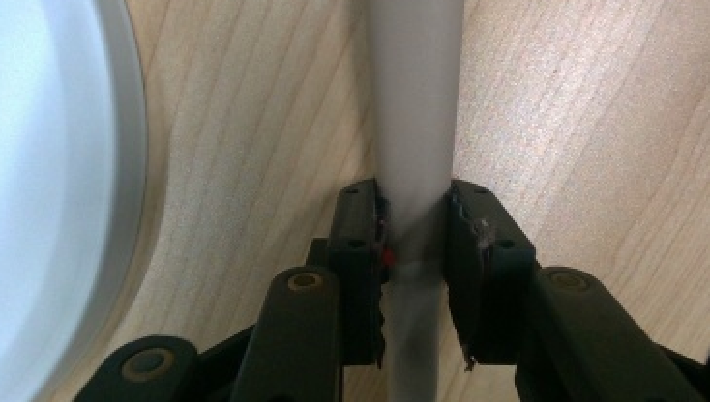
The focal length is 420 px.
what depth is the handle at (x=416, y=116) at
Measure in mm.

Around 79 mm.

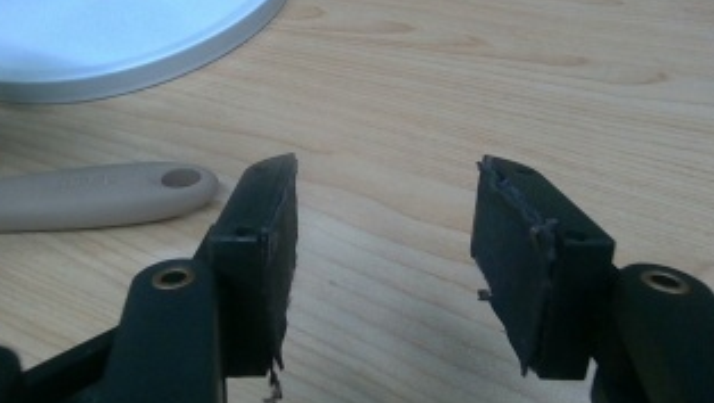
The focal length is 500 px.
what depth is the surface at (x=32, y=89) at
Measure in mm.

Around 221 mm.

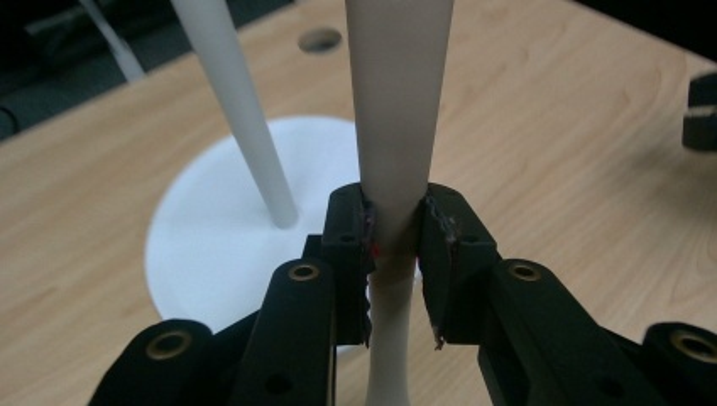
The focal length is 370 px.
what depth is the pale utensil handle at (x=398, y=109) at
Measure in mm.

Around 75 mm.

